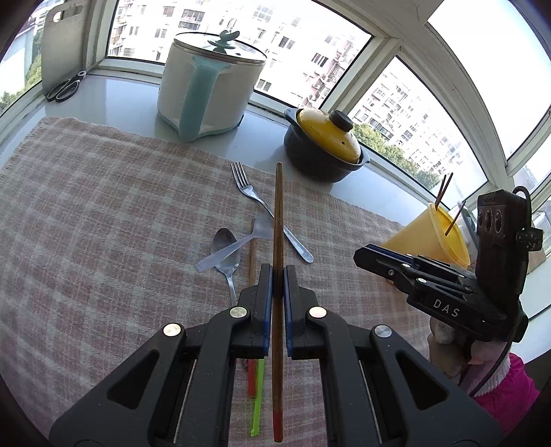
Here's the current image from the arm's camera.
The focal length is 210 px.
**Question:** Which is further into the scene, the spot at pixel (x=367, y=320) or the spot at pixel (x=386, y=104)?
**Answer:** The spot at pixel (x=386, y=104).

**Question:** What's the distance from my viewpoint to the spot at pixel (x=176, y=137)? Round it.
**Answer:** 30 cm.

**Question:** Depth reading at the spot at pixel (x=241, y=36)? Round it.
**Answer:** 35 cm.

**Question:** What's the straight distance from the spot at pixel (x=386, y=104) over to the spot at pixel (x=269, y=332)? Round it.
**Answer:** 62 cm.

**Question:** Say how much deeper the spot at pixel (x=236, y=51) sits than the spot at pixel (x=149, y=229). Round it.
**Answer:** 4 cm.

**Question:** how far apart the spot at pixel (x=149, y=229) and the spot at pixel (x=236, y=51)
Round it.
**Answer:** 29 cm.

